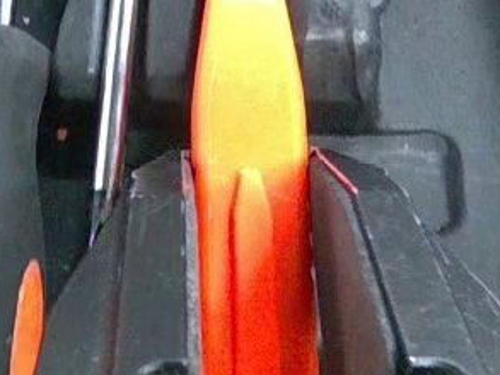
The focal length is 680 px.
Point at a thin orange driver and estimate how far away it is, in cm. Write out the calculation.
Location: (250, 69)
Opposite edges: (189, 153), (307, 150)
Span in pixels = √((307 − 189)² + (153 − 150)²) = 118 px
Real span ≈ 1.6 cm
Distance = focal length × real span / span in pixels = 680 × 1.6 / 118 = 9.2 cm
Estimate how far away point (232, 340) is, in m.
0.087
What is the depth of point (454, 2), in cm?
12.1
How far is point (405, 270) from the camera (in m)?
0.067
